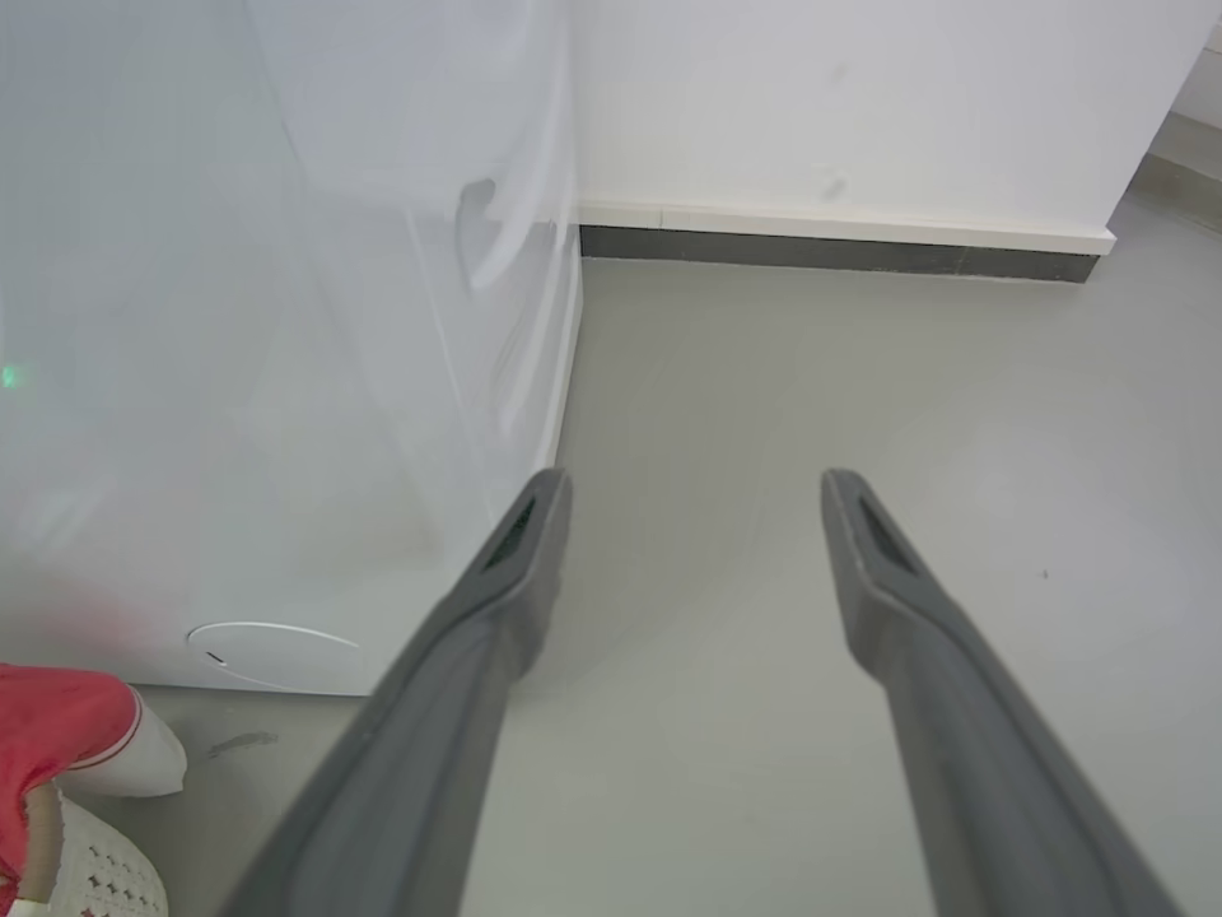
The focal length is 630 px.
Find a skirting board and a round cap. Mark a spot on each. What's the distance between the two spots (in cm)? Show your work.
Skirting board: pixel (843, 234), depth: about 80.3 cm
Round cap: pixel (255, 650), depth: about 35.6 cm
Difference in the image plane: about 59.6 cm
Depth difference = 80.3 - 35.6 = 44.7 cm
Straight-line distance = sqrt(difference in the image plane^2 + depth difference^2) = sqrt(59.6^2 + 44.7^2) = 74.5 cm
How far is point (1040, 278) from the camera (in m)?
0.86
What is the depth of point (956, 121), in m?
0.71
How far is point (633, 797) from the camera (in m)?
0.41
